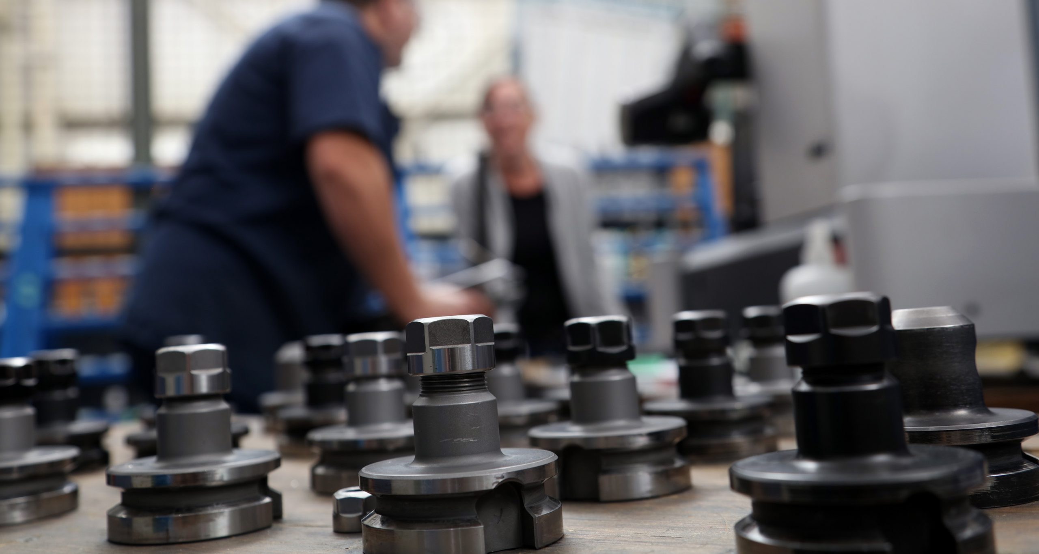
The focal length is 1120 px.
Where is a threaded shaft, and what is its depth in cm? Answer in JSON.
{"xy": [453, 382], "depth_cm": 35.9}
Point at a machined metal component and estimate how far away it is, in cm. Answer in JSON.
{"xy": [856, 450], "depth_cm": 30.8}
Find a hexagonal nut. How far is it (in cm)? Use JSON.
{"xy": [839, 330], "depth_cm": 30.4}
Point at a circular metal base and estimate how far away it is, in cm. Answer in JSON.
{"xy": [857, 476], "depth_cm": 29.4}
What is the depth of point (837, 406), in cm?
31.0
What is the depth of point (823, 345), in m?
0.31
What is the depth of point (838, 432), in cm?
30.9
